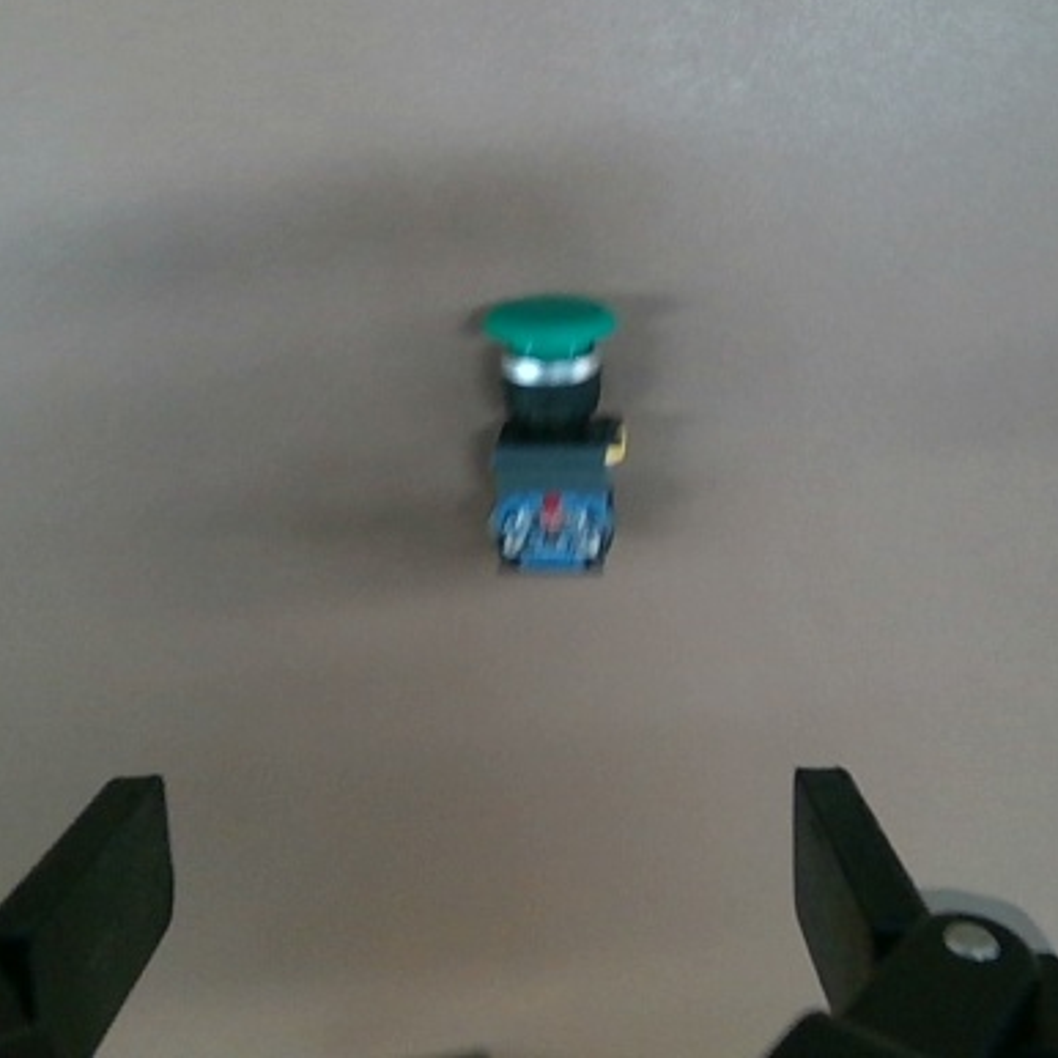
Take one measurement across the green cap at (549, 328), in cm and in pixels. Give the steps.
Real size ≈ 3.7 cm
Endpoints: (486, 328), (612, 328)
Size in pixels = 612 − 486 = 126 px
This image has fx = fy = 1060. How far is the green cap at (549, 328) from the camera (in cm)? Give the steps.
Depth = focal length × real size ÷ size in pixels = 1060 × 3.7 ÷ 126 = 31.1 cm
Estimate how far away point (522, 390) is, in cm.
30.9
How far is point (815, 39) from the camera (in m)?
0.30
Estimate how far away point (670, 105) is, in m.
0.30
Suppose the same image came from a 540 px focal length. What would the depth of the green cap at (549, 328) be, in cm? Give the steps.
Depth = focal length × real size ÷ size in pixels = 540 × 3.7 ÷ 126 = 15.9 cm
